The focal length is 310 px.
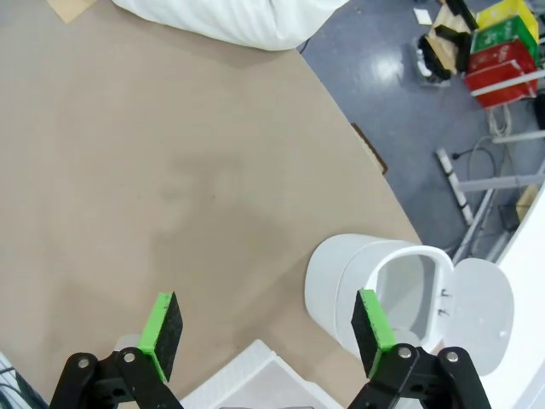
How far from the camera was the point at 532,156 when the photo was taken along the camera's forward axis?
1892mm

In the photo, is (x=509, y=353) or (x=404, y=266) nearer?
(x=404, y=266)

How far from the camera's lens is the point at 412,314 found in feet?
1.159

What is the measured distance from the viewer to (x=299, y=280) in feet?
1.286

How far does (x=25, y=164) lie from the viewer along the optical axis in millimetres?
290

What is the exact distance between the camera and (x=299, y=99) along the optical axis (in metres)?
0.385

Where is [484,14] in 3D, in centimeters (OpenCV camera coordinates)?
(161.1, -150.3, 160.4)

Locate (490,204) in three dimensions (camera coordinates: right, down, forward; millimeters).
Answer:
(1419, -41, 1679)

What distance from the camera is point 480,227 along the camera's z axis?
1.657 meters

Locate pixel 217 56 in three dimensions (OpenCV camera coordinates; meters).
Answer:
(-0.071, -0.194, 0.353)

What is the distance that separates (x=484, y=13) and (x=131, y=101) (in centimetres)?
261.6

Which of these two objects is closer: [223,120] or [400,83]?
[223,120]

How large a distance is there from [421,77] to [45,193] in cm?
171.0

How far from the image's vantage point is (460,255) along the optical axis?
1.611m

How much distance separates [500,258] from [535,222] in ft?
0.572

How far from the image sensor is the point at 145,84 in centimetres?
33.0

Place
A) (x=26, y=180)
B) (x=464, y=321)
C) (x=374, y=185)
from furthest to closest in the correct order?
(x=374, y=185) > (x=26, y=180) > (x=464, y=321)

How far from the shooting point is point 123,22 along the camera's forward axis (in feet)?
1.035

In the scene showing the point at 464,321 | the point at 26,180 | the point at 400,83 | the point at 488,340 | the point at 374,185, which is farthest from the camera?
the point at 400,83

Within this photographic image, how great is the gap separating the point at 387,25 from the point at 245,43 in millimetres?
1532

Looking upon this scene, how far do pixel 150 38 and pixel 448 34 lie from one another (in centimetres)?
192.0

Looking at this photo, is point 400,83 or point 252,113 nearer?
point 252,113

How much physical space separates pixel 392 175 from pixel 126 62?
54.57 inches
